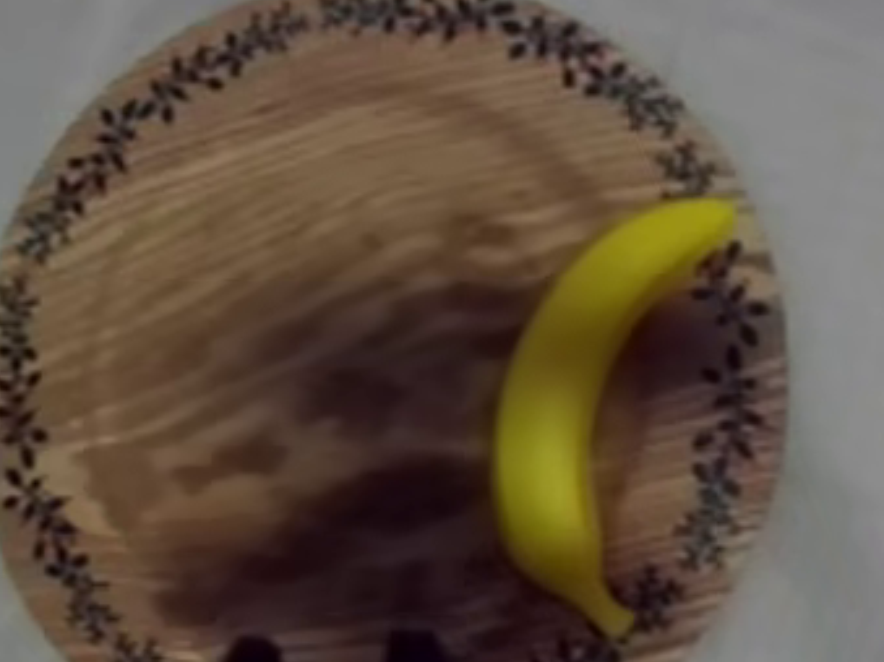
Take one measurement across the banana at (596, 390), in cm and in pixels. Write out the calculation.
Actual size ≈ 12.6 cm
Opposite edges: (545, 590), (642, 211)
Size in the image = √((642 - 545)² + (590 - 211)²) = 391 px
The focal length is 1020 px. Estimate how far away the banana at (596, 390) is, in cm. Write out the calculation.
Distance from the camera = focal length · actual size / size in the image = 1020 · 12.6 / 391 = 32.9 cm
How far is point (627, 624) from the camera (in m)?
0.32
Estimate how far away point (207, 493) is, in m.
0.37
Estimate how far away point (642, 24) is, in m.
0.35
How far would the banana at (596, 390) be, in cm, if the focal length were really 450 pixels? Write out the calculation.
Distance from the camera = focal length · actual size / size in the image = 450 · 12.6 / 391 = 14.5 cm
